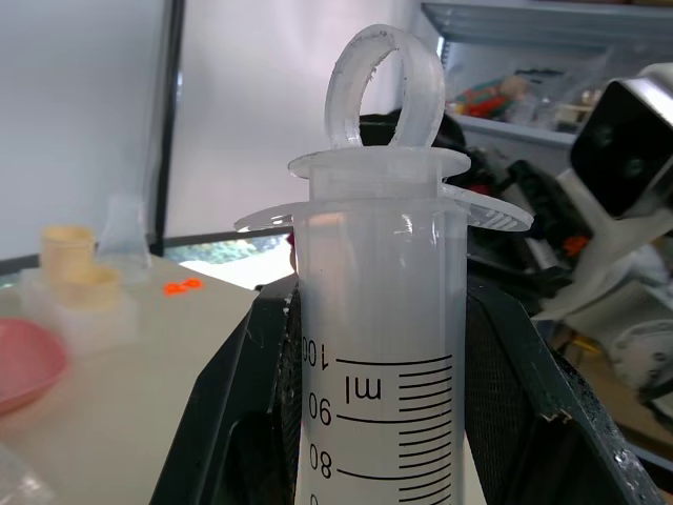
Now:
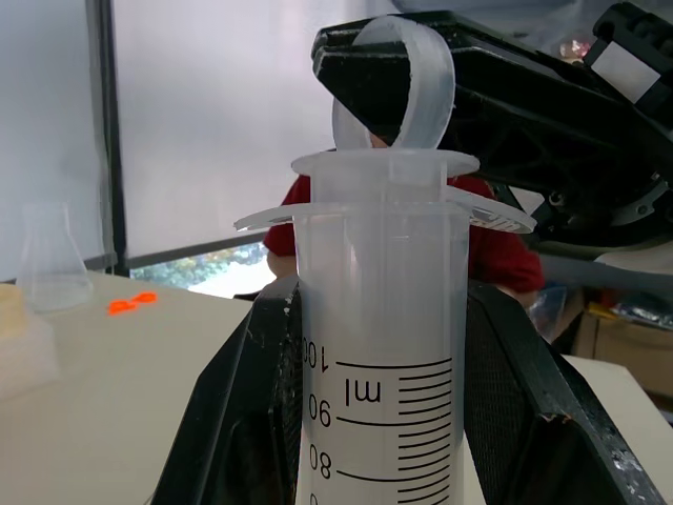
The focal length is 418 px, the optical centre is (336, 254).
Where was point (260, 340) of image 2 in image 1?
on the gripper
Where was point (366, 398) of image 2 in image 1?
moved
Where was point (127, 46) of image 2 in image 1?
[189, 52]
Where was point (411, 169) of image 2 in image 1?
moved
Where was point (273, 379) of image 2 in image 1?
on the gripper
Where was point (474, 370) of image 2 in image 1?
on the gripper
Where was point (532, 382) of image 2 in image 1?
on the gripper
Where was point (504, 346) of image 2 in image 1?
on the gripper
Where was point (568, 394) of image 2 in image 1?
on the gripper
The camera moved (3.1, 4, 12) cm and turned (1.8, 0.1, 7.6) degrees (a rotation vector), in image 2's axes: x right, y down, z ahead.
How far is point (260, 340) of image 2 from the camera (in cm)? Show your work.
Match in image 1: it moves with the camera, so can't triangulate
Estimated depth ≈ 7.2 cm
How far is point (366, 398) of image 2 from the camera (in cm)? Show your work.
Match in image 1: it moved, so can't triangulate
Estimated depth ≈ 7.8 cm
